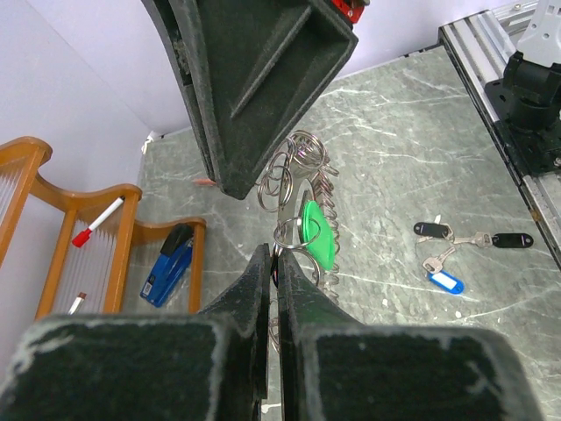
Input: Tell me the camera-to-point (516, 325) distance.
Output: About 0.425m.
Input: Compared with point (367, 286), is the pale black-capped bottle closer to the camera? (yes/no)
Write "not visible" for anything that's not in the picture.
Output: not visible
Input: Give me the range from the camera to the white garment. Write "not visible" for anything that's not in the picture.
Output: not visible
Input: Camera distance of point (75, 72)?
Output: About 0.687m.
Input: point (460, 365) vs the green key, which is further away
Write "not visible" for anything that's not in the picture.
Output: The green key.
